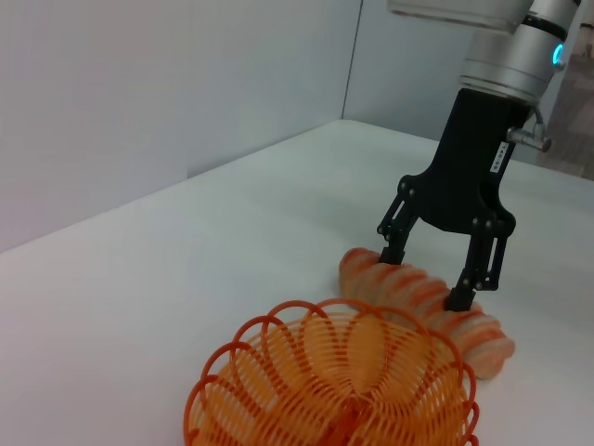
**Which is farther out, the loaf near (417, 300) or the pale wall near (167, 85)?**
the pale wall

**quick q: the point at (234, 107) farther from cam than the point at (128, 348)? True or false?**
true

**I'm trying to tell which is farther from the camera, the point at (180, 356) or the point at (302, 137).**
the point at (302, 137)

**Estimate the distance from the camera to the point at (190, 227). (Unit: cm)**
51.0 cm

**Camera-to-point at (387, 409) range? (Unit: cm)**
31.1 cm

